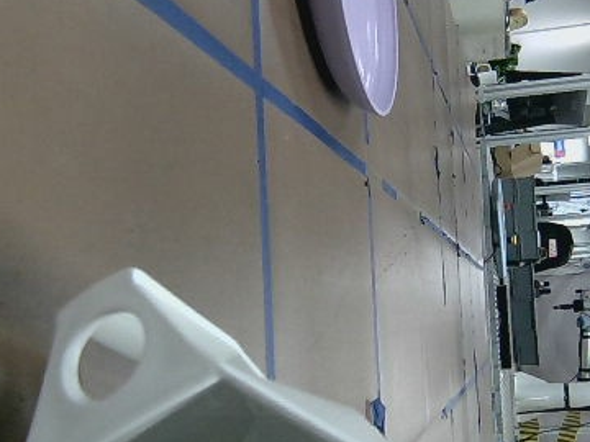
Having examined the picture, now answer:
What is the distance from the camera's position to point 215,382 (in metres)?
0.153

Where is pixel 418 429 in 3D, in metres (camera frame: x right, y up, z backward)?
(0.122, -0.208, -0.736)

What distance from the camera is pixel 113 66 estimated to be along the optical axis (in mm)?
237

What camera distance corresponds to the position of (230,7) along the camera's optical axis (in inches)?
13.15

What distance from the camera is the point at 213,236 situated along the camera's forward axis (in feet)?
0.972

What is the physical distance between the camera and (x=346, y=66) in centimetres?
45.3

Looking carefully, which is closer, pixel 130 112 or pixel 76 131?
pixel 76 131

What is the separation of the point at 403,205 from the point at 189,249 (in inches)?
19.41

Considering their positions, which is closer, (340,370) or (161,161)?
(161,161)

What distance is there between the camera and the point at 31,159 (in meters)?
0.195

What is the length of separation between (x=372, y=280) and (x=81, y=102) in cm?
38.7

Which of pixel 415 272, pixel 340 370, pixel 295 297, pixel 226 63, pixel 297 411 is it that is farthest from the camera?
pixel 415 272

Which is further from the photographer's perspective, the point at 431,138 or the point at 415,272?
the point at 431,138

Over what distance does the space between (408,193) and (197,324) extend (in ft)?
2.046

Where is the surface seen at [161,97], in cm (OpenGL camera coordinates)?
(-4.5, 4.2, -26.5)

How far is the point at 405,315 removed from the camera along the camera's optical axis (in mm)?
709

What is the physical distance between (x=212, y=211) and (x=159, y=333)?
0.130 metres

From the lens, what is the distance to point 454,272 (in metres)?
1.198

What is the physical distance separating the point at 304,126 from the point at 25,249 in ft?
0.844

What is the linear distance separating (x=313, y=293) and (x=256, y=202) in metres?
0.094

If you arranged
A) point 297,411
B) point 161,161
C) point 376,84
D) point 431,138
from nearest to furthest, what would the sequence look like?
point 297,411
point 161,161
point 376,84
point 431,138

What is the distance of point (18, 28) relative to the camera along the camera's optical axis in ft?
0.641

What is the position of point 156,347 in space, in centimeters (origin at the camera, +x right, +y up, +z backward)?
(-3.0, -2.7, -16.5)
